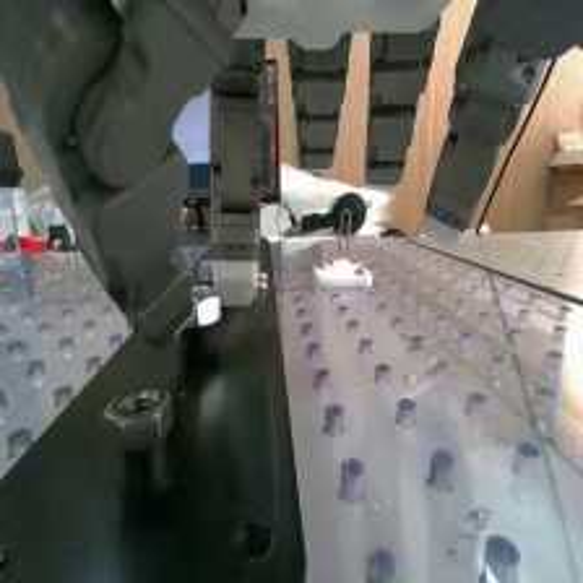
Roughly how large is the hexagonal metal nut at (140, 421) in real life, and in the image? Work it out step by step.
Actual span ≈ 1.2 cm
Edge pixels: (131, 393), (150, 447)
Apparent span = √((150 − 131)² + (447 − 393)²) = 57 px
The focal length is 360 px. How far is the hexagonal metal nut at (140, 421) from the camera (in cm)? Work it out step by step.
Distance from the camera = focal length × actual span ÷ apparent span = 360 × 1.2 ÷ 57 = 7.6 cm
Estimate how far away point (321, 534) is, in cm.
7.7
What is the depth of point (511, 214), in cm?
272.0
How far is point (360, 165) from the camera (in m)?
2.63
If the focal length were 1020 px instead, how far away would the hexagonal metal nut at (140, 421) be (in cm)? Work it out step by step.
Distance from the camera = focal length × actual span ÷ apparent span = 1020 × 1.2 ÷ 57 = 21.5 cm
